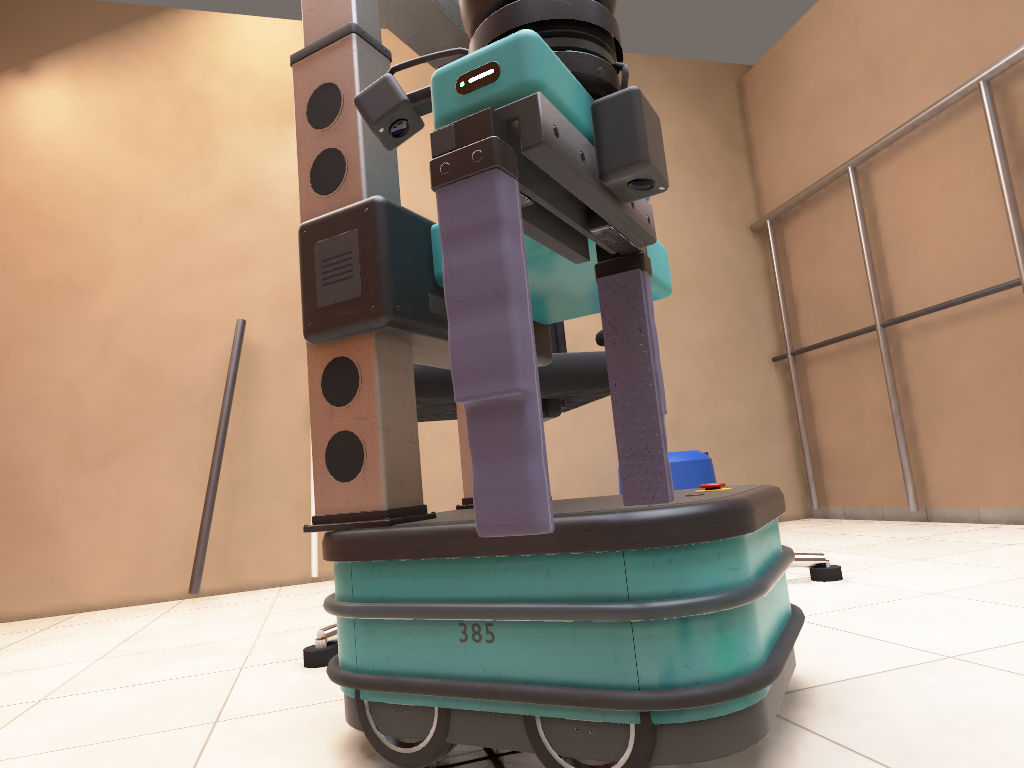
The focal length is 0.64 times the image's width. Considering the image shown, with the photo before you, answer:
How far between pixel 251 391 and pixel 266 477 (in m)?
0.350

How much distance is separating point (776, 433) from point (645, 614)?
2943 mm

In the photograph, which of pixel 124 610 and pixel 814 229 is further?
pixel 814 229

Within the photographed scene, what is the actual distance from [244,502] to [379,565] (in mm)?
2035

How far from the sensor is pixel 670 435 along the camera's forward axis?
3148 millimetres

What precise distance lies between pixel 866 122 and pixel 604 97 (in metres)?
3.104

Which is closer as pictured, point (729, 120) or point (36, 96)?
point (36, 96)

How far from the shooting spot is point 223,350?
267.1 cm

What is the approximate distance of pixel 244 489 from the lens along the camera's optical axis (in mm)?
2605

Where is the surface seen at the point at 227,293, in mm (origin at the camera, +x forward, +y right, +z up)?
(2713, -1157, 368)

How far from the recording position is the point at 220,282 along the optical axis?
2712 mm

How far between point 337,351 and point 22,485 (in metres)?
2.220

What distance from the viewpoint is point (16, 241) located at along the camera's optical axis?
253.6 cm

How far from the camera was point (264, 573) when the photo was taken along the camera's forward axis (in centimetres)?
257.4

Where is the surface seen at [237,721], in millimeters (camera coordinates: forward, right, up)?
(982, -404, -497)

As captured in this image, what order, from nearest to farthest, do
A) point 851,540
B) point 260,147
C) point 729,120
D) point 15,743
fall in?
point 15,743 < point 851,540 < point 260,147 < point 729,120

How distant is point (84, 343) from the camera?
8.332 feet

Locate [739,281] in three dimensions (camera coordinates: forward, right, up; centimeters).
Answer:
(340.4, 116.1, 52.3)

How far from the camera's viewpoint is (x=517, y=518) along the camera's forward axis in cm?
20.8

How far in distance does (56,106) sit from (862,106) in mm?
3313

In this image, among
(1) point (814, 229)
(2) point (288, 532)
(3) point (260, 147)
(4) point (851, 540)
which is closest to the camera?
(4) point (851, 540)

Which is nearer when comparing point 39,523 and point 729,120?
point 39,523

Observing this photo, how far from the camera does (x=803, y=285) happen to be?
10.610ft
